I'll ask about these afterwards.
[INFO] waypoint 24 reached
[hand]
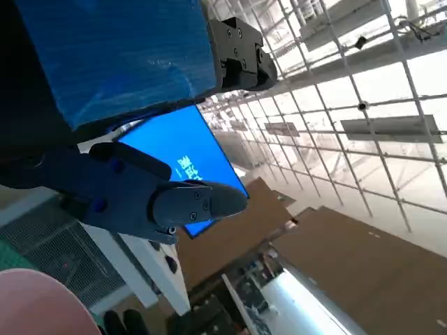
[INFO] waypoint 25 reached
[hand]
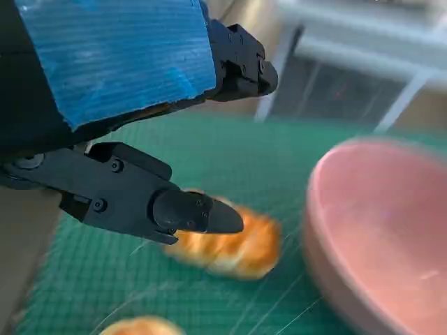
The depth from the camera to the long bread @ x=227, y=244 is 0.23 m.
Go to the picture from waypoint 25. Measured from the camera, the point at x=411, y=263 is 0.27 m away.
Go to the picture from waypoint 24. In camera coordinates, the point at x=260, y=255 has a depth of 3.01 m.
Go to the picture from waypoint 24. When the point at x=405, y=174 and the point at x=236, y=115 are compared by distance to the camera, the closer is the point at x=405, y=174.
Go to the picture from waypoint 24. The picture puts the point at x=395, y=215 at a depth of 3.12 m.
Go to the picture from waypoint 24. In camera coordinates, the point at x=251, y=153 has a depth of 5.74 m.
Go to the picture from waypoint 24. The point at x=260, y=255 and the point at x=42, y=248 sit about 2.29 m from each other.
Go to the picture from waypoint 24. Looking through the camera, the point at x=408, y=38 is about 2.17 m away.
